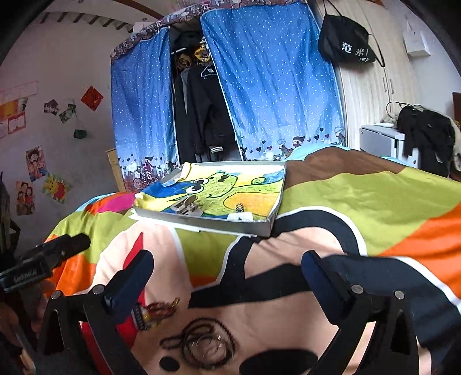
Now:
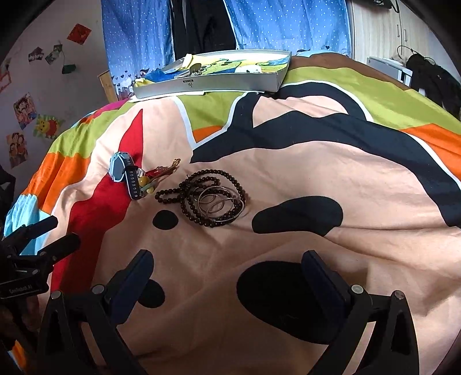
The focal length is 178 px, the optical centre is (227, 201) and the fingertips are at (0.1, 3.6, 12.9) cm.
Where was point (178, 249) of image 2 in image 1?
out of view
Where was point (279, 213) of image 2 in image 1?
[262, 362]
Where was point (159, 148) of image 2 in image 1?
[160, 282]
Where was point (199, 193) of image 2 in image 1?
[196, 339]
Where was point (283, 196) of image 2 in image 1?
[267, 346]
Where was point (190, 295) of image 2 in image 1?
out of view
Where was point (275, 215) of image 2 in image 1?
[259, 362]
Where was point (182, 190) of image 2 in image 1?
[181, 338]
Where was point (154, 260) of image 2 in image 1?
out of view
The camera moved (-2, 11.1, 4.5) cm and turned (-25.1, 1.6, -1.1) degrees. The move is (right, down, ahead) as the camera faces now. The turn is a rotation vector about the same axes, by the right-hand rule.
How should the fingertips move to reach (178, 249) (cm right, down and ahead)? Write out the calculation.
In image 1: out of view, so can't triangulate
Estimated depth ≈ 16.1 cm
Right of the camera ≈ -4.7 cm
Down from the camera ≈ 4.6 cm
Offset = (right, down, depth) - fingertips = (-4.7, 4.6, 16.1) - (0.1, 3.6, 12.9) = (-4.8, 1.0, 3.2) cm
If I closed now, would that point be between the fingertips? no
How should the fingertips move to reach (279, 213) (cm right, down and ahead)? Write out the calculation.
In image 1: (262, 362)
Lens distortion: too large to triangulate
Estimated depth ≈ 19.2 cm
Right of the camera ≈ 5.8 cm
Down from the camera ≈ 1.4 cm
Offset = (right, down, depth) - fingertips = (5.8, 1.4, 19.2) - (0.1, 3.6, 12.9) = (5.7, -2.2, 6.3) cm
If I closed now, would that point be between the fingertips? no
